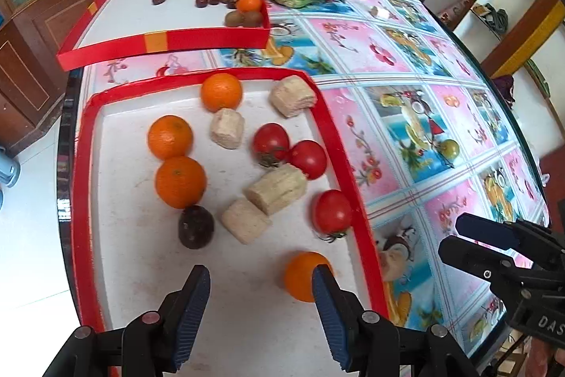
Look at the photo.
(1) Was the camera aimed too far right to have the orange at (181, 178) centred?
(1) yes
(2) no
Solution: 1
(2) The dark fruit at (196, 224) never gets reached by a sideways scan starting at the image centre if the scan goes which way, right or left?
(1) right
(2) left
Solution: 1
